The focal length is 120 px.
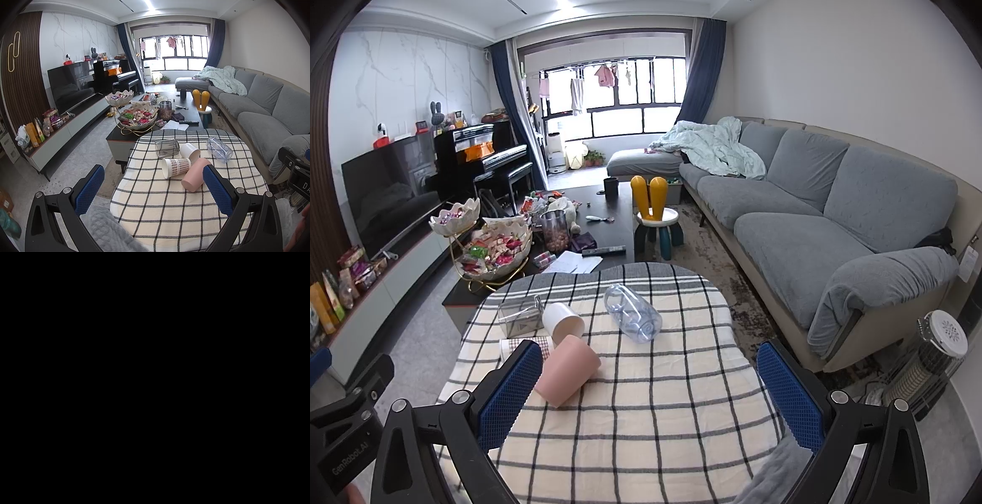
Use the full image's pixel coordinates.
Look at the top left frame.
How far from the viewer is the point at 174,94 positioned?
1610 millimetres

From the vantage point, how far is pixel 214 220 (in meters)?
0.24

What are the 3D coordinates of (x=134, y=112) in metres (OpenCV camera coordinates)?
(-0.145, -0.150, 0.906)

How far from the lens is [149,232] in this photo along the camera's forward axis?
245mm

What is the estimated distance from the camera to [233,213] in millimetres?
44

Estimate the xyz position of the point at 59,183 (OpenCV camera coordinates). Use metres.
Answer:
(-1.011, 0.559, 0.888)

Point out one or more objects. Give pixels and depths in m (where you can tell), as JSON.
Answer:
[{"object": "checked paper cup", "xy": [175, 167], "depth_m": 0.380}, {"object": "pink cup", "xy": [195, 177], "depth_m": 0.334}, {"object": "clear cup", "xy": [219, 149]}, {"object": "table", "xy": [165, 213], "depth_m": 0.295}, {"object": "steel cup", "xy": [167, 148], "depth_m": 0.542}, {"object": "white cup", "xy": [190, 151], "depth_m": 0.428}]

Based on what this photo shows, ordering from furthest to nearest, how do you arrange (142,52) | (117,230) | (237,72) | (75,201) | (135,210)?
(142,52) > (237,72) > (135,210) > (117,230) > (75,201)

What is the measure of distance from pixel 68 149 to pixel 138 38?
4123mm

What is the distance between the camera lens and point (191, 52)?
371.5 cm

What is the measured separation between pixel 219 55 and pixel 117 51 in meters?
3.02

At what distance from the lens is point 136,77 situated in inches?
124.25

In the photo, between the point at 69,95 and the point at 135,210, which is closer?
the point at 135,210

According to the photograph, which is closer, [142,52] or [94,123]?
[94,123]

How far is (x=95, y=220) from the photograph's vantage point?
0.24m

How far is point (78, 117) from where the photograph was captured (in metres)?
1.43

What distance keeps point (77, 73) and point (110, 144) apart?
162.9 centimetres

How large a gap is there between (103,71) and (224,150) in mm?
2484
